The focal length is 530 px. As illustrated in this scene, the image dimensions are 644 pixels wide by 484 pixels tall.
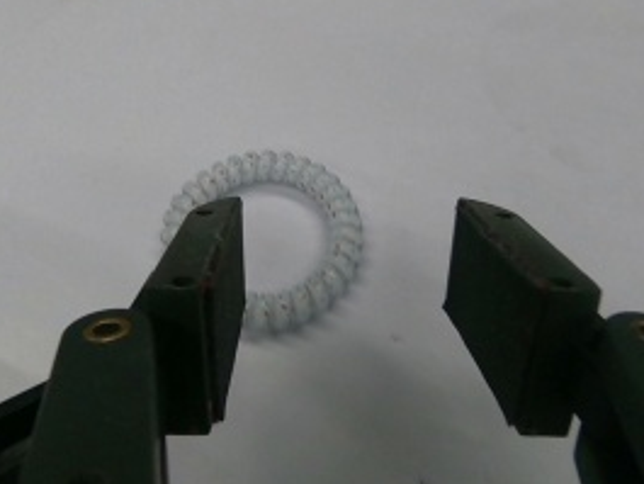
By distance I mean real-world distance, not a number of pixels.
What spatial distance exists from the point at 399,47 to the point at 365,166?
0.186 feet

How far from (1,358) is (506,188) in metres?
0.138

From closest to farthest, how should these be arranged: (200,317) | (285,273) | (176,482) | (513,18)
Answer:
(200,317) < (176,482) < (285,273) < (513,18)

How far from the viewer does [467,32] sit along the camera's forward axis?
190 millimetres

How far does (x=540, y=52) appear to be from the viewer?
0.186 m

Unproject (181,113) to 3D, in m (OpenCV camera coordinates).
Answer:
(-0.045, -0.041, 0.165)

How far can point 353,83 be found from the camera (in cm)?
17.4

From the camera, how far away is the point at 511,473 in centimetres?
11.3

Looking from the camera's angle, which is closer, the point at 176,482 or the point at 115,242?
the point at 176,482

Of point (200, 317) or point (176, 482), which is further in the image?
point (176, 482)

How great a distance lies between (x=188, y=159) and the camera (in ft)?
0.508

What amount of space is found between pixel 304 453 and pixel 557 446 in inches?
2.13

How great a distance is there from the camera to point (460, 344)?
12.7 cm

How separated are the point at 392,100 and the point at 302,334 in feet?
0.278

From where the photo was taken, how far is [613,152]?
0.530 ft

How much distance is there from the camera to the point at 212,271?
0.249 feet

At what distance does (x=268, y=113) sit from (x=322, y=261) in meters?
0.056

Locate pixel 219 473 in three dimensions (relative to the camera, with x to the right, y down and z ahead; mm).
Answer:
(-21, 48, 110)

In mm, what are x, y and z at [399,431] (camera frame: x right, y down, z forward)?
(17, 41, 116)

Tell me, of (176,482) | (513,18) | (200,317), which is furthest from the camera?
(513,18)

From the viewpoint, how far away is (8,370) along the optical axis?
120mm

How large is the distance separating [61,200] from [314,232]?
0.072m
